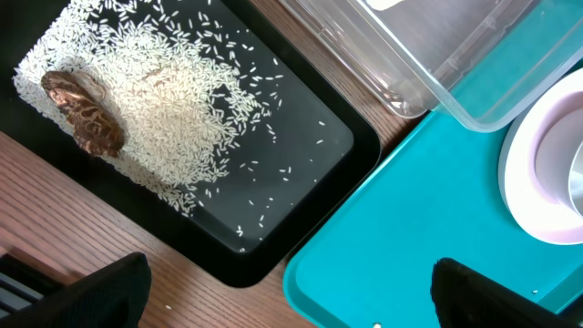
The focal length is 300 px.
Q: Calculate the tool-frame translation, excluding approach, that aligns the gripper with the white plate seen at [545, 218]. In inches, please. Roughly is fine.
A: 11 right, 5 down
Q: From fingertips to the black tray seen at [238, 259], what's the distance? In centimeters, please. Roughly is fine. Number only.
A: 21
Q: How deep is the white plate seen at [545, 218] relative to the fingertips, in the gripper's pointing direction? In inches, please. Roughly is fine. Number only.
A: 8
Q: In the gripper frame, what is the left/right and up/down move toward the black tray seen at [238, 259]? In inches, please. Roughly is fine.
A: 2 left, 6 down
